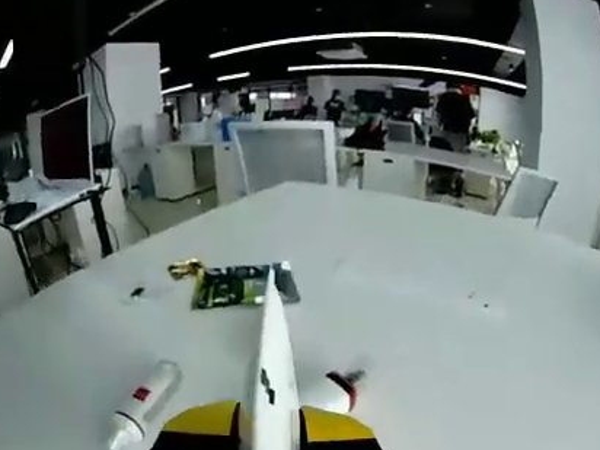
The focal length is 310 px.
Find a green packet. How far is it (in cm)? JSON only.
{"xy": [227, 286], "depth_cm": 48.1}
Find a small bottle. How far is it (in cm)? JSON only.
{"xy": [137, 412], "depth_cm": 23.9}
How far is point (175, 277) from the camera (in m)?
0.519
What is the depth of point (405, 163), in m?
2.047
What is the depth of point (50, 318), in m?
0.413
